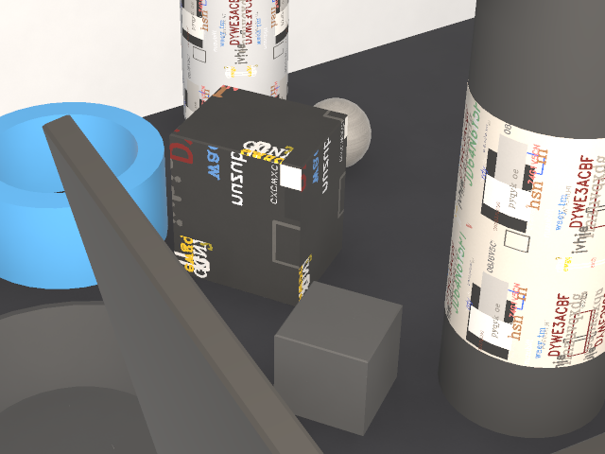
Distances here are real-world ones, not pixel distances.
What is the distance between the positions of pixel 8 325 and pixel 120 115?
151 millimetres

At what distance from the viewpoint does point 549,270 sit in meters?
0.509

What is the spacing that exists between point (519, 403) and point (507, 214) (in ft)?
0.307

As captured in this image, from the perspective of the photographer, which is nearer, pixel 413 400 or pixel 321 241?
pixel 413 400

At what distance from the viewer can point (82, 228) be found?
0.355m

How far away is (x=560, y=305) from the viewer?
20.40 inches

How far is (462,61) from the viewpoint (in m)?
0.847

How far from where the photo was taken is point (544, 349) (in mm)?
531

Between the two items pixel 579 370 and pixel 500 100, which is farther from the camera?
pixel 579 370

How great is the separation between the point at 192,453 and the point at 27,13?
20.55 inches

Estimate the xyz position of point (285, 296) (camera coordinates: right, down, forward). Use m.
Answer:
(-0.008, 0.034, 0.630)

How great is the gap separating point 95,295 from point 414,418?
0.566 feet

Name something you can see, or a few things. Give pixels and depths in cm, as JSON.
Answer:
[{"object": "box", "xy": [258, 192], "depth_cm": 60.3}]

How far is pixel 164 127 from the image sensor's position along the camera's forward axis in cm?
77.0

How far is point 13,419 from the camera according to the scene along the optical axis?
0.557 metres

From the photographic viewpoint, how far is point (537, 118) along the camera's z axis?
0.474 m

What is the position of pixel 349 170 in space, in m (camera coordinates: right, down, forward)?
(0.026, -0.032, 0.734)
